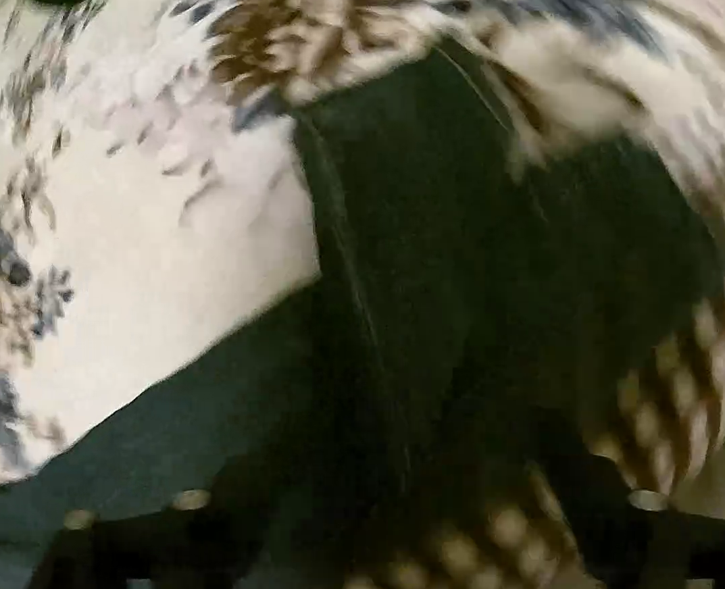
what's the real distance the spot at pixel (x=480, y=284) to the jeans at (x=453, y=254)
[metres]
0.014m
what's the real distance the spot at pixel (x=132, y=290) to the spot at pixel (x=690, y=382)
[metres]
0.241m
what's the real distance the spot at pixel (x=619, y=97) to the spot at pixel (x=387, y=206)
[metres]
0.113m
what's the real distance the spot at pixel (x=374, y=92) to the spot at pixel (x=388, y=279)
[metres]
0.081m
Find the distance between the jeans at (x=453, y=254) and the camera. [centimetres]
13.9cm
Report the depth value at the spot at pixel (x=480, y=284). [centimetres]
13.5cm
